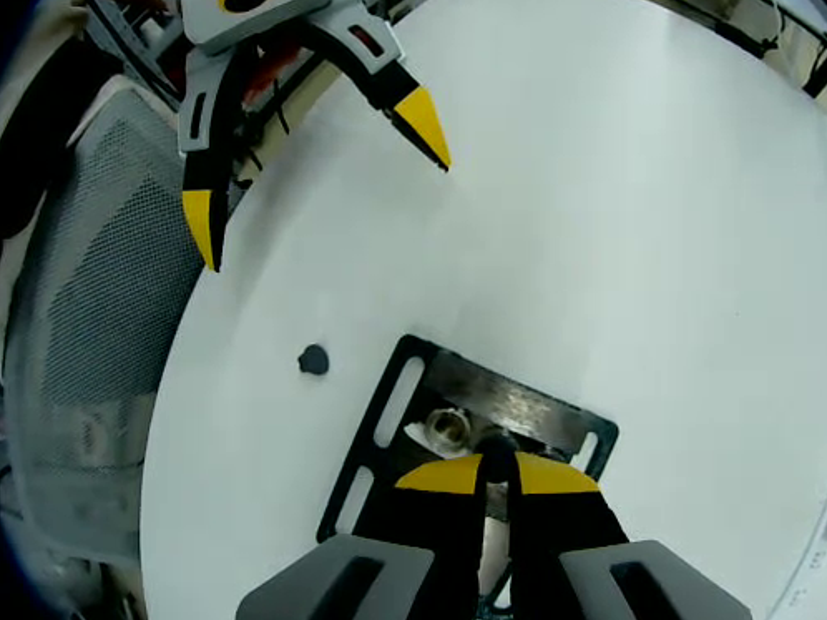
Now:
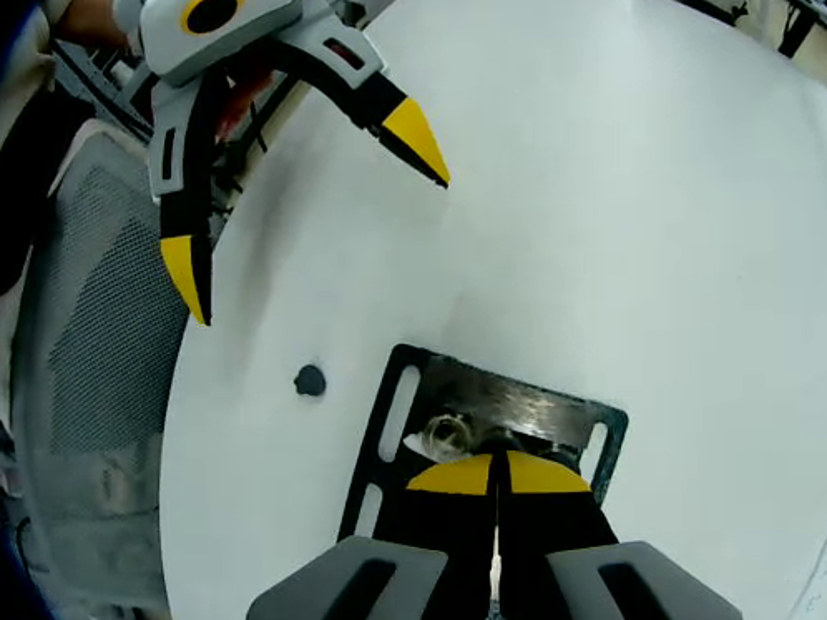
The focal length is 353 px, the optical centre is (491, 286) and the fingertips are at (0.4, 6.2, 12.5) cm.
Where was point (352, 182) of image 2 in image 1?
[368, 164]
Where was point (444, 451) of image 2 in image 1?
[442, 443]
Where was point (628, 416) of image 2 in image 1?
[618, 428]
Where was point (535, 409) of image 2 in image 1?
[533, 412]
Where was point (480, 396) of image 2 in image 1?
[483, 394]
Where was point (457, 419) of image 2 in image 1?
[459, 414]
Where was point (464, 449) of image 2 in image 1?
[461, 444]
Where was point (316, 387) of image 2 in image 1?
[319, 367]
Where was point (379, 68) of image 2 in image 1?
[396, 57]
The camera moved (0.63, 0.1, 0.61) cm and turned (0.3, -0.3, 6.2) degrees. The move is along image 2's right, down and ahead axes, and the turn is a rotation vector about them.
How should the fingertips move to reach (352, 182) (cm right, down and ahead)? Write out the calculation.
Match in image 1: (368, 164)
Lens distortion: small
Without the rotation = (368, 164) rotated by (-0.3, 0.3, -6.2) degrees = (358, 180)
Disparity in x = 358 - 352 = 6 px, too small to triangulate
Depth ~ 22.2 cm
Right of the camera ~ -9.5 cm
Down from the camera ~ -7.2 cm
From the fingertips = (right, down, depth) - fingertips = (-9.5, -7.2, 22.2) - (0.4, 6.2, 12.5) = (-9.9, -13.4, 9.7) cm
If I closed now, would that point be between the fingertips? no
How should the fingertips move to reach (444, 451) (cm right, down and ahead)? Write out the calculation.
Match in image 1: (442, 443)
Lens distortion: small
Without the rotation = (442, 443) rotated by (-0.3, 0.3, -6.2) degrees = (461, 449)
Disparity in x = 461 - 444 = 17 px
Pixels from centre = 461 - 491 = -30 px
Depth = (focal length * move right - pixels from centre * move ahead) / disparity = (353 * 0.63 - (-30) * 0.61) / 17 = (222.39 - (-18.3)) / 17 = 240.69 / 17 = 14.2 cm
Right of the camera ~ -2.0 cm
Down from the camera ~ 7.3 cm
From the fingertips = (right, down, depth) - fingertips = (-2.0, 7.3, 14.2) - (0.4, 6.2, 12.5) = (-2.4, 1.1, 1.7) cm
If I closed now, would that point be between the fingertips? no
